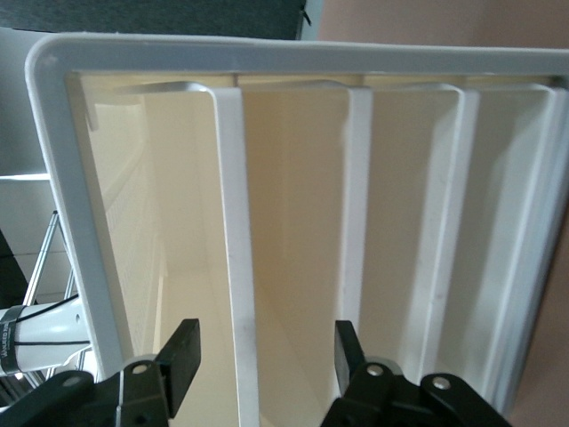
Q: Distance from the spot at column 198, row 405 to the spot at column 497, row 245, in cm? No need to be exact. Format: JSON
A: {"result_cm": 24}
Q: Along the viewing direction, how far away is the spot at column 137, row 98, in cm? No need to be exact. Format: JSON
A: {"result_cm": 25}
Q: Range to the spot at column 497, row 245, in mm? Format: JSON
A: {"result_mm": 248}
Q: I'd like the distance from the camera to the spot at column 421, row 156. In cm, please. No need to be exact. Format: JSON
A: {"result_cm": 21}
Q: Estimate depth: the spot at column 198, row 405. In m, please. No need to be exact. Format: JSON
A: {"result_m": 0.24}
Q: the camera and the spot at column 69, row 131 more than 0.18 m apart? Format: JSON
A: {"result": false}
